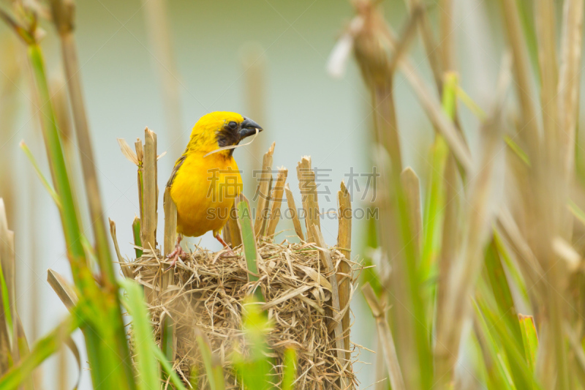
Please compute the straight-line distance between the cut reed stalk at pixel (344, 264) and the woven grass nest at pixel (230, 284). Report lengths in cm. Round it.
7 cm.

What's the distance from my viewpoint to the woven grass nest at pixel (230, 284) in cm? Round it.
35 cm.

Estimate the woven grass nest at pixel (230, 284)'s real width, not how big it looks in the image. Report lengths in cm. Round it.
16 cm.

